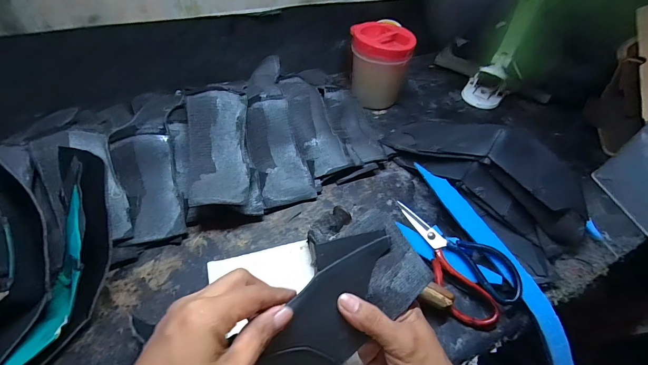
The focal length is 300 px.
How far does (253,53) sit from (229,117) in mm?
248

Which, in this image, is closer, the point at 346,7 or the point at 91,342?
the point at 91,342

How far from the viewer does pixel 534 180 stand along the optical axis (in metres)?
0.417

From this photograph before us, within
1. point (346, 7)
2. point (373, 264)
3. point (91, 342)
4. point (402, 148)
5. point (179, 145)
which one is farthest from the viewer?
point (346, 7)

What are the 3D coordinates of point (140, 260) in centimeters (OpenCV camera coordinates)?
(-24.8, 10.5, 40.9)

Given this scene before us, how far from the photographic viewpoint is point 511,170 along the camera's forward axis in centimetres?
41.9

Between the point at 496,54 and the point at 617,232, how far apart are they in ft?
1.341

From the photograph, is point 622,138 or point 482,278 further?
point 622,138

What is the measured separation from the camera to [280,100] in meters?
0.494

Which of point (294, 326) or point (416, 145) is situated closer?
point (294, 326)

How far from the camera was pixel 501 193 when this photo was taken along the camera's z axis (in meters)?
0.433

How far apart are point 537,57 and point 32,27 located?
984 millimetres

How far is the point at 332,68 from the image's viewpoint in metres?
0.774

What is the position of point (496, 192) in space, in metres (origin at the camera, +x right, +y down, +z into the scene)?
(0.248, 0.015, 0.436)

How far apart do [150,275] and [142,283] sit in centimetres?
1.2

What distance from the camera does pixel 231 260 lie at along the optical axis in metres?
0.396

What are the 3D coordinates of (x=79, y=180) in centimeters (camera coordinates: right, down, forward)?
(-26.9, -0.3, 33.3)

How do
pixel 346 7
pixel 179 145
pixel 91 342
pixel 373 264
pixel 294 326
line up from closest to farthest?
pixel 294 326 < pixel 373 264 < pixel 91 342 < pixel 179 145 < pixel 346 7

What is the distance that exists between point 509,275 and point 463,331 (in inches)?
3.79

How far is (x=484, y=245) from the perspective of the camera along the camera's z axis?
1.388ft

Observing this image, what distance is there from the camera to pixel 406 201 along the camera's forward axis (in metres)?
0.505

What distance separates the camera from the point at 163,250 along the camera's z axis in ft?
1.384

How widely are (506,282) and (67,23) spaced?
79.0 cm
